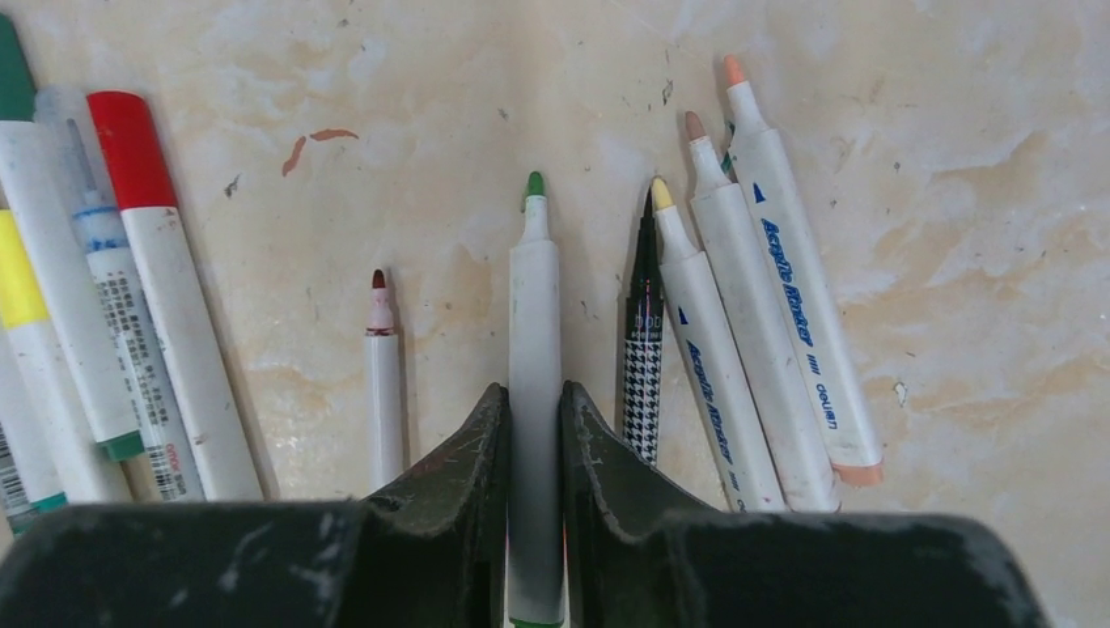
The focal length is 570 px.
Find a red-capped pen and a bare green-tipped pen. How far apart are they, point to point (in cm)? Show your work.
Red-capped pen: pixel (149, 223), depth ≈ 14.7 cm
Bare green-tipped pen: pixel (533, 280), depth ≈ 13.9 cm
Offset across the image ≈ 10.2 cm
Depth offset = 14.7 − 13.9 = 0.8 cm
Distance = √(offset across the image² + depth offset²) = √(10.2² + 0.8²) = 10.2 cm
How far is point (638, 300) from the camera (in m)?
0.142
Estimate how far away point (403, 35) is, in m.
0.146
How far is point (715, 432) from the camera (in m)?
0.145
